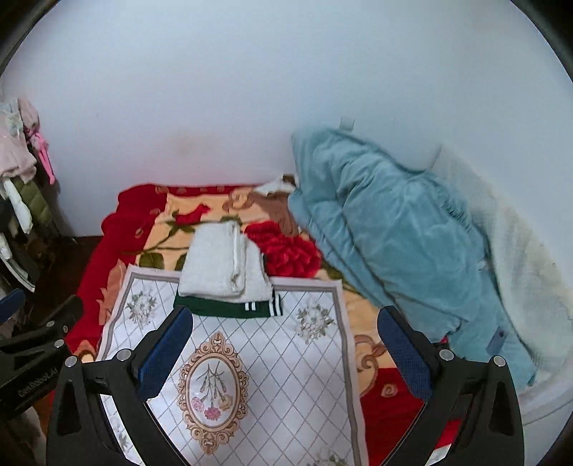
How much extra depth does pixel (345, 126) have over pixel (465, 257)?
343 mm
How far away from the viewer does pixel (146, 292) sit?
836 mm
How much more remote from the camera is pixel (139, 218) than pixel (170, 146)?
156 mm
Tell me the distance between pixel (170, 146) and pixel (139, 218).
473 mm
